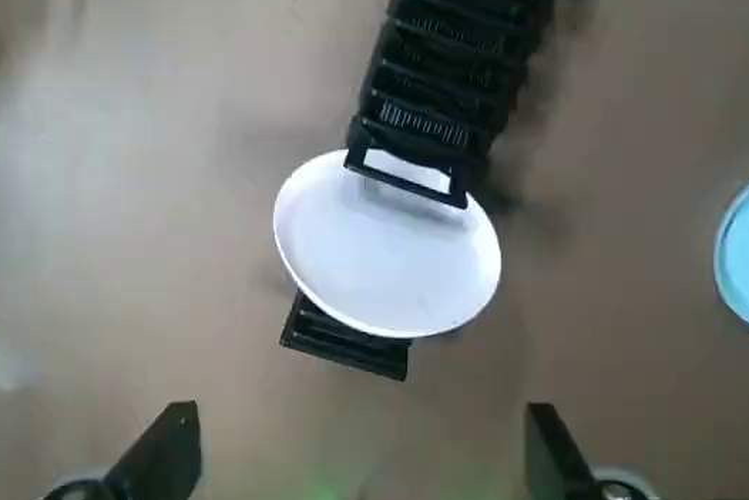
Does the hand have to go higher or lower in its camera image to point at the dish rack located at (x=459, y=26)?
up
what is distance of the dish rack located at (x=459, y=26) to the camera
No need to be exact.
approx. 44 centimetres
Is the dish rack located at (x=459, y=26) left or right of the gripper, and by how much? No need to be exact.
right 6 centimetres
After going 50 centimetres forward, am I still short of the white plate located at (x=386, y=248)?
no
